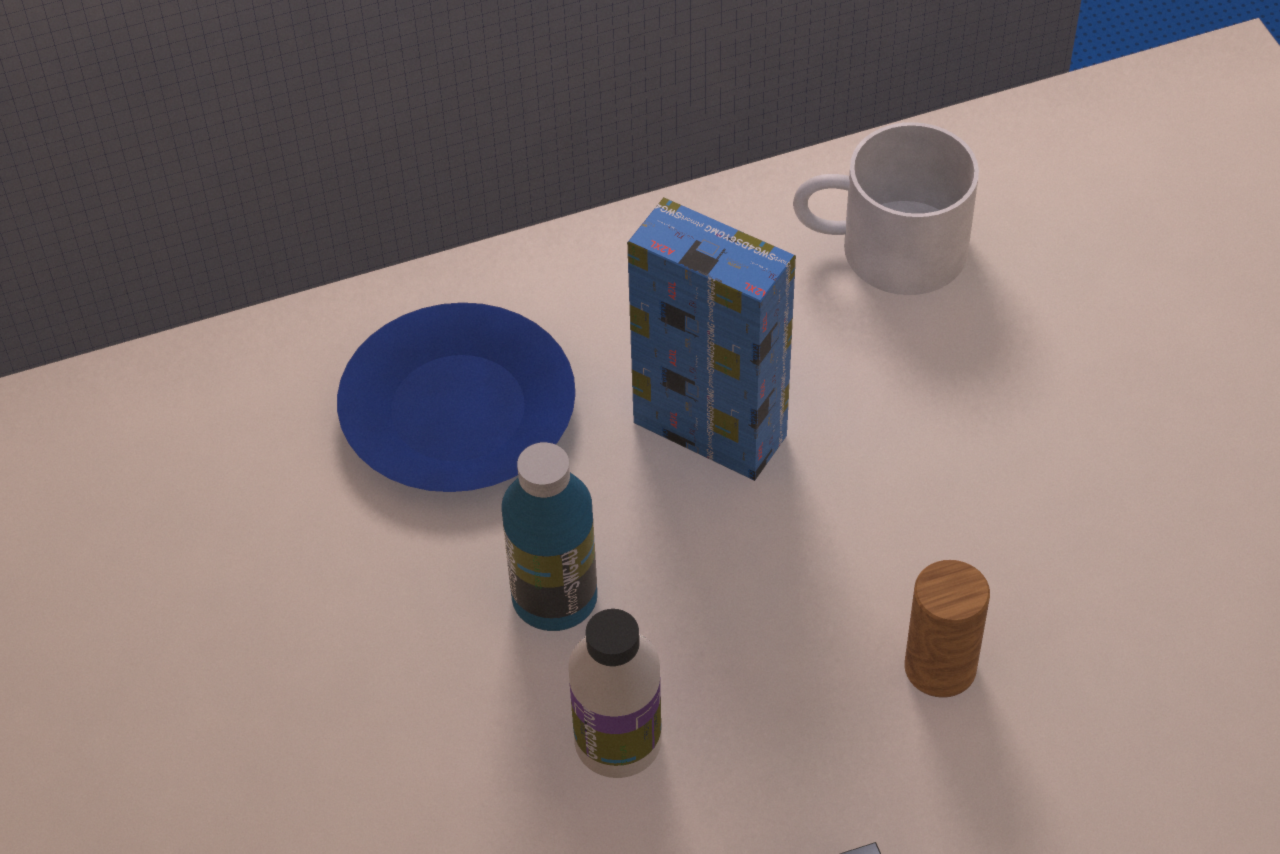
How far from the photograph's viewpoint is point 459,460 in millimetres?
1576

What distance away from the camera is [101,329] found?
2.01 meters

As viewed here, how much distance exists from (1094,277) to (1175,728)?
1.159 ft

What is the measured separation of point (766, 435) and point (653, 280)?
143mm

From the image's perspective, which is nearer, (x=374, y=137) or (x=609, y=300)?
(x=609, y=300)

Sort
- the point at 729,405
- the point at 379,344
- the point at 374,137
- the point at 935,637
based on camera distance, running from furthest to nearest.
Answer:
1. the point at 374,137
2. the point at 379,344
3. the point at 729,405
4. the point at 935,637

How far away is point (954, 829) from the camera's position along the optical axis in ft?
4.64

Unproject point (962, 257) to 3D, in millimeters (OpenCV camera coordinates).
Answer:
(220, -116, 1656)

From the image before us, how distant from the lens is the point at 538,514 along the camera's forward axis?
1.42 m

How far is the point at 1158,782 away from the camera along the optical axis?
1431 millimetres

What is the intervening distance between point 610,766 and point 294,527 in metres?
0.27

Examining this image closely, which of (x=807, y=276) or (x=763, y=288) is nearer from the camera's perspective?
(x=763, y=288)

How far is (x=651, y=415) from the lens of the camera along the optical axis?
5.174ft

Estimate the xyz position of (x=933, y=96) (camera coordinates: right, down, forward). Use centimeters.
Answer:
(26.1, -29.4, 216.1)

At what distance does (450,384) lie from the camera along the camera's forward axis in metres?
1.61

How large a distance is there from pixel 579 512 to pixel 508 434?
17.5cm

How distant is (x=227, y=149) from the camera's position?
1.91 meters
